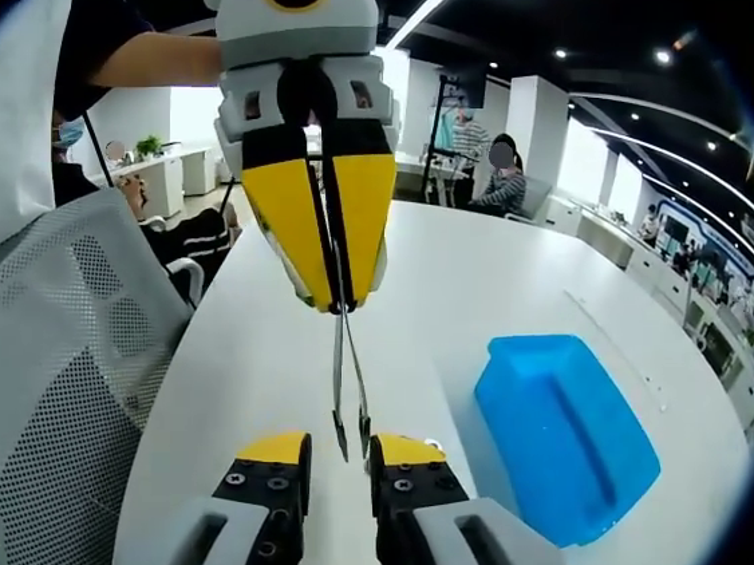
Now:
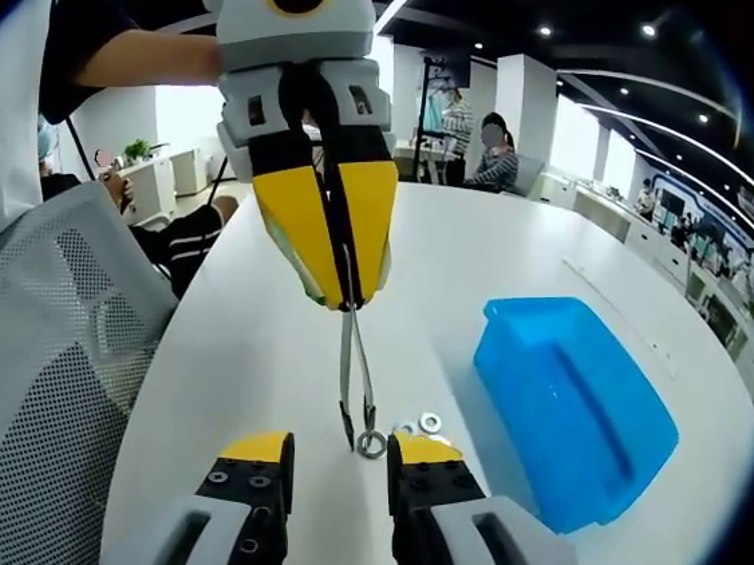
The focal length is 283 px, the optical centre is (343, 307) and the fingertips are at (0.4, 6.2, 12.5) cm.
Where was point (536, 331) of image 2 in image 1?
[533, 365]
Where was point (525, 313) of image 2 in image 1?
[525, 350]
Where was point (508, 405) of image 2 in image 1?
[504, 435]
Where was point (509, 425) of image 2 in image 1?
[505, 454]
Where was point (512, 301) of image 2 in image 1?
[513, 339]
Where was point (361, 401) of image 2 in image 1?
[356, 412]
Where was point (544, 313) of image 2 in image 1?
[542, 350]
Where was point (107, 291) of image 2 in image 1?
[118, 292]
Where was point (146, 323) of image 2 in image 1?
[157, 328]
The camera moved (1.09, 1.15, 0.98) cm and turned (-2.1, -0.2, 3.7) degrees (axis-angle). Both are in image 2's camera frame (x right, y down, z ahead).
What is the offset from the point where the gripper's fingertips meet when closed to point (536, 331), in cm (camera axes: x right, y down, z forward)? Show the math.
Match in image 1: (533, 365)
Lens distortion: too large to triangulate
Depth by eye ≈ 20.0 cm
Right of the camera ≈ 16.4 cm
Down from the camera ≈ 2.1 cm
Offset = (right, down, depth) − fingertips = (16.4, 2.1, 20.0) − (0.4, 6.2, 12.5) = (16.0, -4.1, 7.5) cm
Between the fingers? no
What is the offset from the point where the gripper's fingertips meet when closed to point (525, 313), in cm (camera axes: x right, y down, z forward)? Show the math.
Match in image 1: (525, 350)
Lens distortion: too large to triangulate
Depth by eye ≈ 18.8 cm
Right of the camera ≈ 14.2 cm
Down from the camera ≈ 0.5 cm
Offset = (right, down, depth) − fingertips = (14.2, 0.5, 18.8) − (0.4, 6.2, 12.5) = (13.8, -5.7, 6.3) cm
Between the fingers? no
